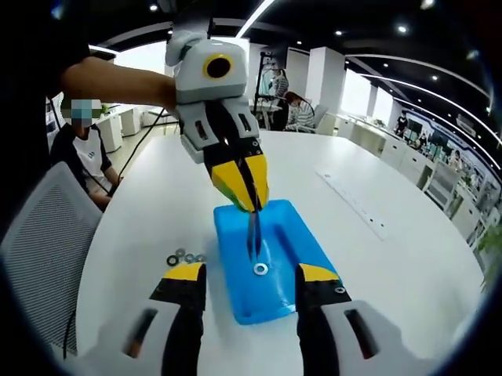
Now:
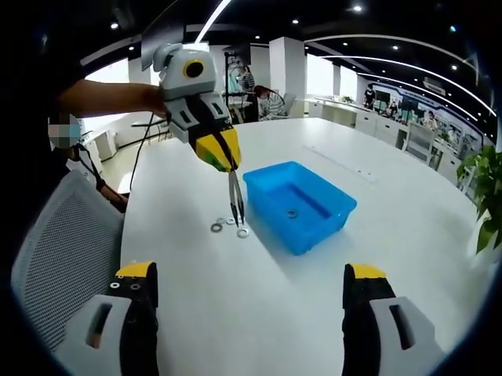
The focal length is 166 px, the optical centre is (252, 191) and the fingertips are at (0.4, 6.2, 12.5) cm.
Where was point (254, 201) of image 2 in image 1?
[220, 242]
